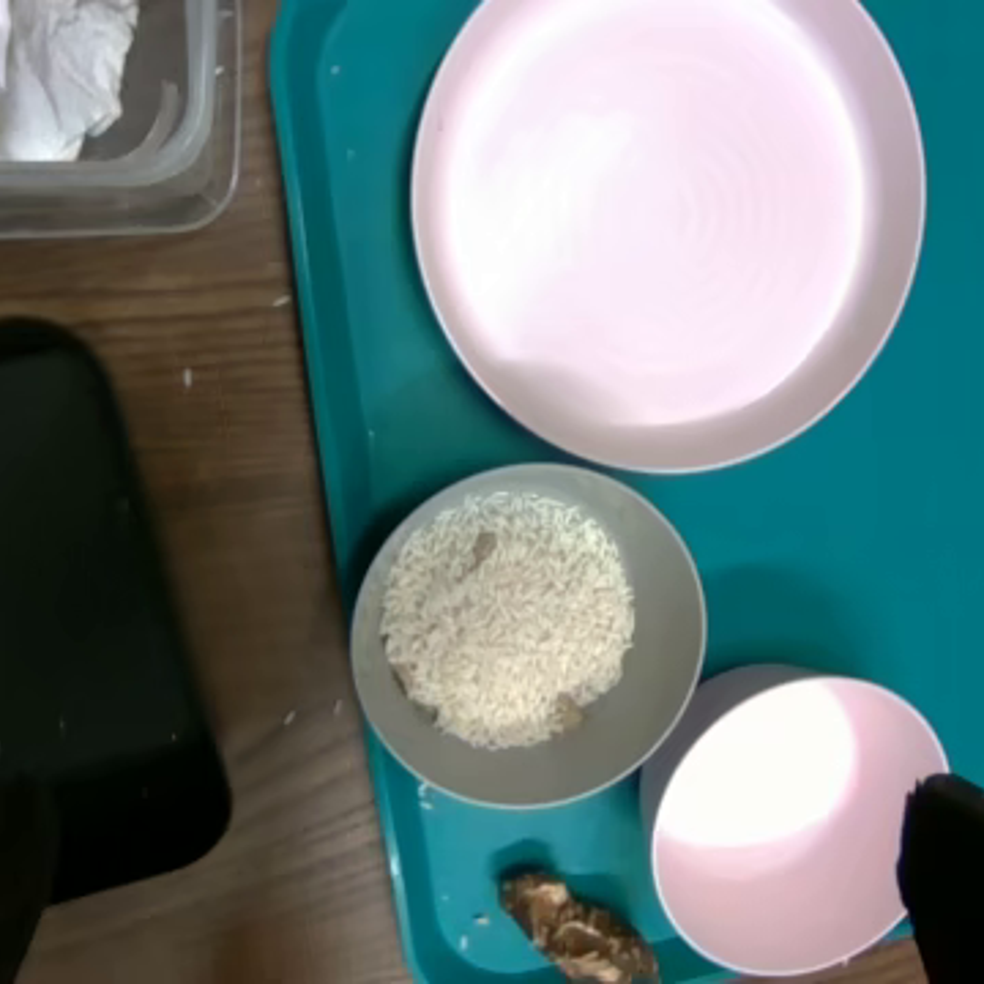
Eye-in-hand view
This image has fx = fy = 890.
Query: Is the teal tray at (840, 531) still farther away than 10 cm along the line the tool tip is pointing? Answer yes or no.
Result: yes
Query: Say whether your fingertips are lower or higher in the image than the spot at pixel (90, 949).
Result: The fingertips are higher in the image.
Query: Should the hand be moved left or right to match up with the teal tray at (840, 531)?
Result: That's right.
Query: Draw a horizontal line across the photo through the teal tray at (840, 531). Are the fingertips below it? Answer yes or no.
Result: Yes.
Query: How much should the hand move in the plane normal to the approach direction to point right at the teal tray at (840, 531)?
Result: It's 14.6 cm to the right and 10.0 cm down.
